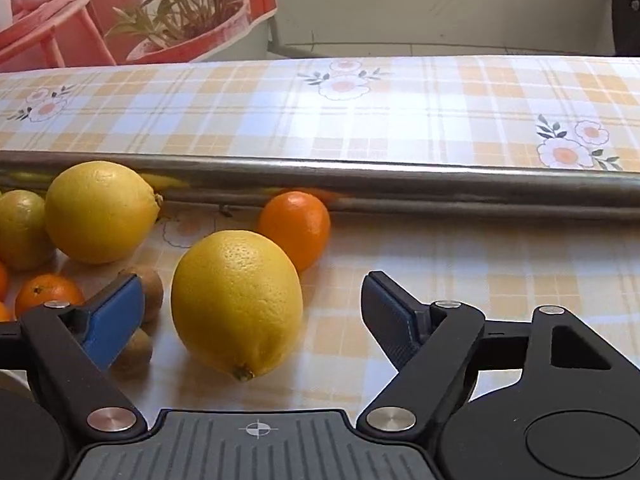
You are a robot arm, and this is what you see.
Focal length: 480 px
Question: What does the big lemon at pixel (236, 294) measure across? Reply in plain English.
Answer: The physical width of the big lemon at pixel (236, 294) comes out to 0.056 m.

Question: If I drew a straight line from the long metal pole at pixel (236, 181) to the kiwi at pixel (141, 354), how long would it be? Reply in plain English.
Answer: The distance from the long metal pole at pixel (236, 181) to the kiwi at pixel (141, 354) is 0.107 m.

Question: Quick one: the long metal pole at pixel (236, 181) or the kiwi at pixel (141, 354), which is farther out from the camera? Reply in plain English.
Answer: Of the kiwi at pixel (141, 354) and the long metal pole at pixel (236, 181), the more distant from the viewpoint is the long metal pole.

